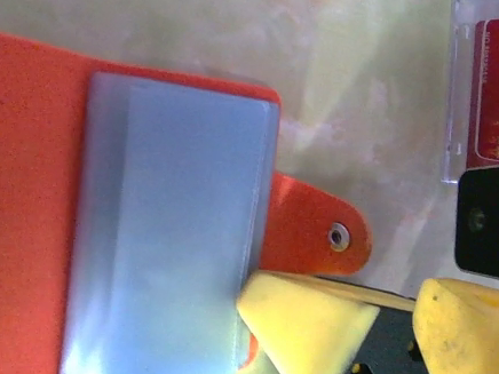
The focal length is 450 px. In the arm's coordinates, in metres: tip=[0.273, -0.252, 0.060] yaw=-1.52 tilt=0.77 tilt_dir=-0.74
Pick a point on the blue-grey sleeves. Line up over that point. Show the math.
Blue-grey sleeves: at (164, 224)
Where the gripper would land: (136, 246)
Error right in the picture ≈ 0.008 m
Error up in the picture ≈ 0.005 m
Picture right, in the arm's axes = (cos(yaw), sin(yaw)) = (cos(-1.52), sin(-1.52)) = (0.051, -0.999)
Picture up, in the arm's axes = (-sin(yaw), cos(yaw)) = (0.999, 0.051)
Move = error right × picture right + error up × picture up = 0.008 × (0.051, -0.999) + 0.005 × (0.999, 0.051) = (0.005, -0.008) m
Target = tip + move = (0.273, -0.252) + (0.005, -0.008) = (0.278, -0.260) m
Length of the move = √(0.005² + (-0.008)²) = 0.009 m
Lined up already (within 0.02 m)? 0.009 < 0.02, so yes
